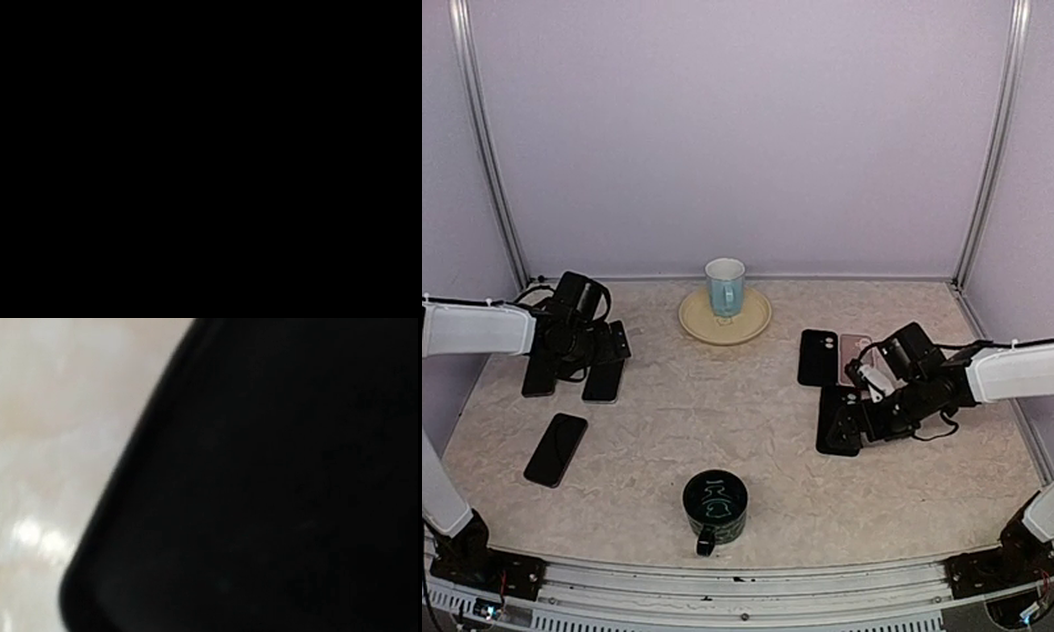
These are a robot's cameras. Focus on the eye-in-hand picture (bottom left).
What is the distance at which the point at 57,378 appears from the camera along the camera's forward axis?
0.478 ft

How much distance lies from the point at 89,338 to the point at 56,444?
2.9 centimetres

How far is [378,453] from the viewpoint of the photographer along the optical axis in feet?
0.369

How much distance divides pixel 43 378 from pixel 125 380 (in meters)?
0.026

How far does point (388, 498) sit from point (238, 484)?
0.033 m

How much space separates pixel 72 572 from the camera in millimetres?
147

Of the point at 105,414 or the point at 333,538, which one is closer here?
the point at 333,538

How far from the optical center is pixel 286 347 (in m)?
0.118

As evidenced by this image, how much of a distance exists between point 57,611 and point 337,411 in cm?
9.2

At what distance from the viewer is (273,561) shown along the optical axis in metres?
0.123

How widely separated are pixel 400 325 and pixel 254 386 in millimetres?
34

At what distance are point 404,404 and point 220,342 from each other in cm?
4.3

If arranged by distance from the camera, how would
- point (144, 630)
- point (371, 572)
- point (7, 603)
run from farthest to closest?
point (7, 603)
point (144, 630)
point (371, 572)

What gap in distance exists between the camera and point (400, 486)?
11.1 centimetres

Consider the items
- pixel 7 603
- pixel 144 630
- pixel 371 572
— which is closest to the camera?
pixel 371 572

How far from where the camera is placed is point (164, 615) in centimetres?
13.5

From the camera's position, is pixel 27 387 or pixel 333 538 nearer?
pixel 333 538

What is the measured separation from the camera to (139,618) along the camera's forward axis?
5.43 inches

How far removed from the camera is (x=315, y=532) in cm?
11.9

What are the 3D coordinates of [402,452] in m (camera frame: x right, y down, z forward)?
(0.039, -0.004, 0.110)

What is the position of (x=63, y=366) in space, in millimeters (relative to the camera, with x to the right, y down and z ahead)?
(-38, -28, 144)

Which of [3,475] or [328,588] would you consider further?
[3,475]

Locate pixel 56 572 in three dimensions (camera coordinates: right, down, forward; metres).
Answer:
(-0.041, 0.026, 0.149)
